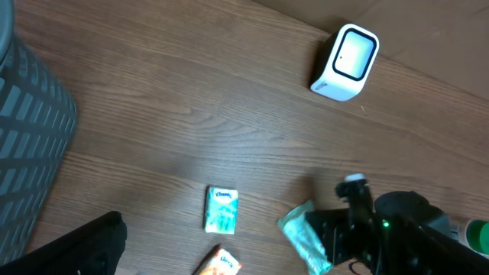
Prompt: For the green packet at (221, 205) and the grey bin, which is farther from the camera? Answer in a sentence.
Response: Of the green packet at (221, 205) and the grey bin, the camera is farther from the green packet.

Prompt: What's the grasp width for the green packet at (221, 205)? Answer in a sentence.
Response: The green packet at (221, 205) is roughly 5.1 cm across.

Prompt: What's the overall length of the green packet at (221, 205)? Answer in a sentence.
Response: The true length of the green packet at (221, 205), not its pixel size, is 7.5 cm.

